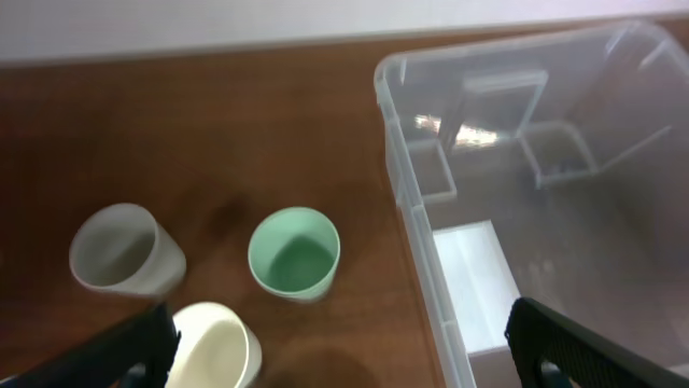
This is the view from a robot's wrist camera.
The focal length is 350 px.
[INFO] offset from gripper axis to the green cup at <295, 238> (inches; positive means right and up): (-2.0, -4.9)
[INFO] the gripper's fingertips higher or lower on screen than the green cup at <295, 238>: lower
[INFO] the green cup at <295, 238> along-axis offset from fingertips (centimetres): 23.0
